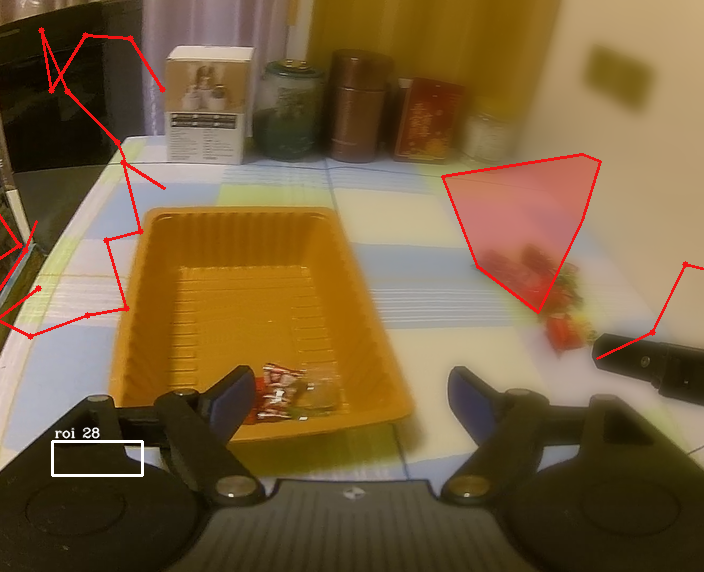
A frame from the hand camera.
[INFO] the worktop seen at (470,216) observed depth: 612 mm.
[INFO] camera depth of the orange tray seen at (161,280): 367 mm.
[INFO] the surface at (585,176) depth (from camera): 647 mm.
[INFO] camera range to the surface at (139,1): 694 mm.
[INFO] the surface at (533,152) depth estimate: 794 mm.
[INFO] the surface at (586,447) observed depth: 66 mm.
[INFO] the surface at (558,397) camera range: 365 mm.
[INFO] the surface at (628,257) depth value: 559 mm.
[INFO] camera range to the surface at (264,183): 598 mm.
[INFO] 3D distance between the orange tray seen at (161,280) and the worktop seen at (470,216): 464 mm.
